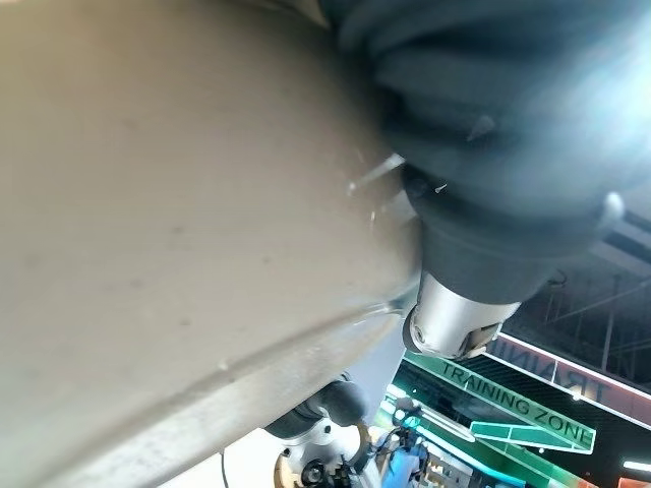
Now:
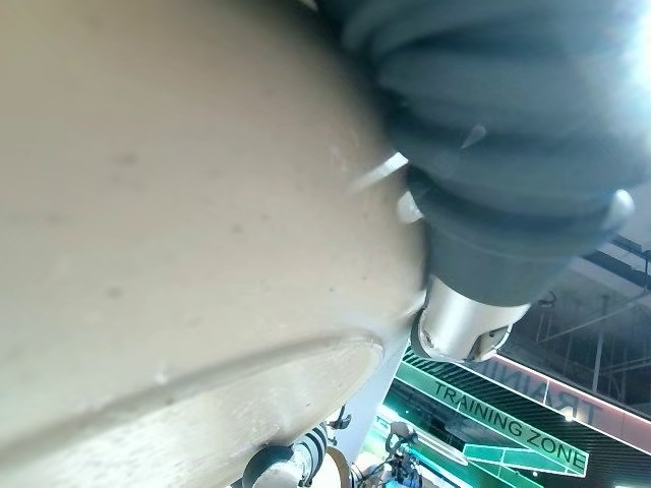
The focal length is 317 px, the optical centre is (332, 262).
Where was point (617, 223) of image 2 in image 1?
[611, 224]
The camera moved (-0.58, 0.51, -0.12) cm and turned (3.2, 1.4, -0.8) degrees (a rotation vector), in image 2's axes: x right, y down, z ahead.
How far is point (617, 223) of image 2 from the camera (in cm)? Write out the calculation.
Same point in image 1: (611, 224)
Lens distortion: small
Corrected for the turn = (611, 224) rotated by (-3.2, -1.4, 0.8) degrees = (597, 246)
Parallax in y = 246 − 223 = 23 px
Pixels from centre = 246 − 262 = -16 px
Depth = (focal length × move down − pixels from centre × move ahead) ÷ parallax = (317 × 0.51 − (-16) × (-0.12)) ÷ 23 = (161.67 − 1.92) ÷ 23 = 159.75 ÷ 23 = 6.9 cm
